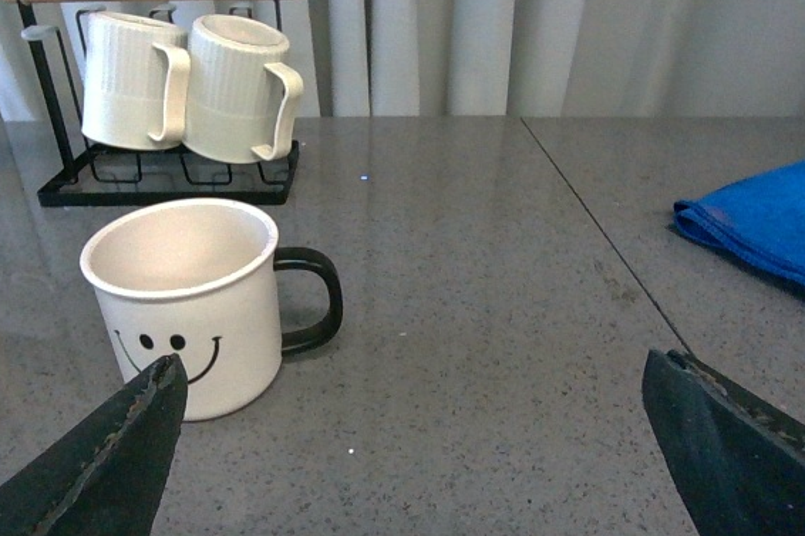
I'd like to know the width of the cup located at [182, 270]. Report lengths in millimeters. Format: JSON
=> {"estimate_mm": 116}
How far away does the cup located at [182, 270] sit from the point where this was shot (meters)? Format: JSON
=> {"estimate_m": 0.327}
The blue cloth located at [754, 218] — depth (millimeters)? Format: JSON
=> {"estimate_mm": 425}
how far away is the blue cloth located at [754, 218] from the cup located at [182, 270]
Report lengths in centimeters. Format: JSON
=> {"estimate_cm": 41.6}
